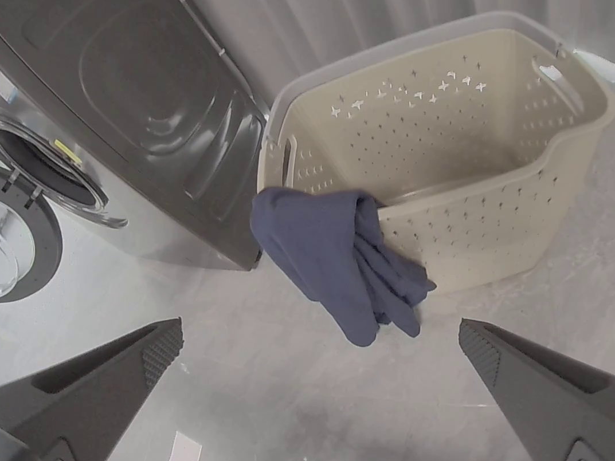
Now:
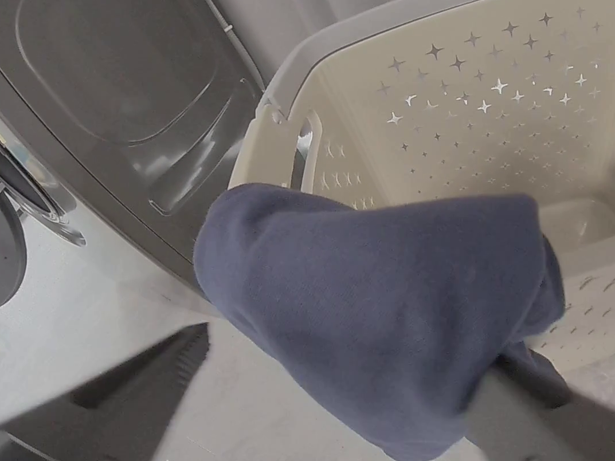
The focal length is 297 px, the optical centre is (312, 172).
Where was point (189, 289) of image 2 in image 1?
[213, 249]
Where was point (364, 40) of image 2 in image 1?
[321, 86]
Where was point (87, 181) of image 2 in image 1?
[146, 182]
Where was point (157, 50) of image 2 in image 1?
[176, 81]
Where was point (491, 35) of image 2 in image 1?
[402, 78]
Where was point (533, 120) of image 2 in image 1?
[439, 125]
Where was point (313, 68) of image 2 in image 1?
[290, 107]
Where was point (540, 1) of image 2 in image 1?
[435, 55]
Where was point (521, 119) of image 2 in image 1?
[430, 125]
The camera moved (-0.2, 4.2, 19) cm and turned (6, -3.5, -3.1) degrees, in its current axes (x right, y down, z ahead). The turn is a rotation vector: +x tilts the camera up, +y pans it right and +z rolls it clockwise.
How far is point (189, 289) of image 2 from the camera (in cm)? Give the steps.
Same point in image 1: (213, 249)
Lens distortion: too large to triangulate
Depth ≈ 39.7 cm
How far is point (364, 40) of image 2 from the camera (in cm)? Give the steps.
Same point in image 1: (321, 86)
Lens distortion: too large to triangulate
Depth ≈ 26.6 cm
